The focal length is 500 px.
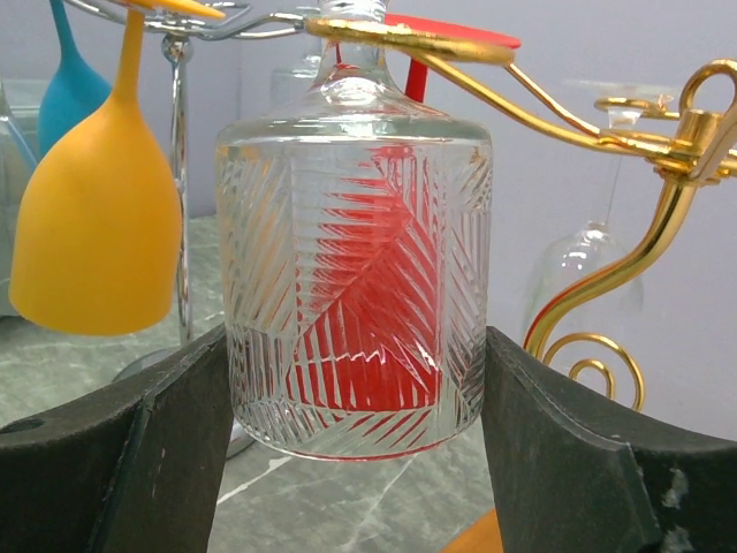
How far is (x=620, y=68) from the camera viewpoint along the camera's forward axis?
1.432 feet

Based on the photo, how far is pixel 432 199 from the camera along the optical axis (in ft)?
0.33

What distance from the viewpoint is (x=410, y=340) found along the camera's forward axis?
10.7cm

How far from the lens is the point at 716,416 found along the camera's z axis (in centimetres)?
44.6

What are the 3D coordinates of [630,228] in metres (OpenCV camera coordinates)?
(0.245, -0.045, 0.461)

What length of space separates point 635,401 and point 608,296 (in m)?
0.11

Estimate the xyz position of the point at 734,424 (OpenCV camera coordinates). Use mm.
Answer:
(328, 133, 437)

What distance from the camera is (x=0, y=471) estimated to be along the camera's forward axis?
2.16 inches

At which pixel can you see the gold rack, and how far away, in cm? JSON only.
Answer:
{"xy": [688, 150], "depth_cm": 14.7}

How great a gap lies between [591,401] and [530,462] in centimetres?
1.8

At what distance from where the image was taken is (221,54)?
0.80 meters

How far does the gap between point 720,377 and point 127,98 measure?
50.6 cm

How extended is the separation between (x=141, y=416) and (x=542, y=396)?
0.234 feet

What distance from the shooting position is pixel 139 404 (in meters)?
0.09

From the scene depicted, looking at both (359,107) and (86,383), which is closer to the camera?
(359,107)

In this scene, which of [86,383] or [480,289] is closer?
[480,289]

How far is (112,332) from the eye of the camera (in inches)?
10.47

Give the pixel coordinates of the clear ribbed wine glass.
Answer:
(352, 288)

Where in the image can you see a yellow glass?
(90, 230)

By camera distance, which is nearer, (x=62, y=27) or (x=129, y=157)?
(x=129, y=157)
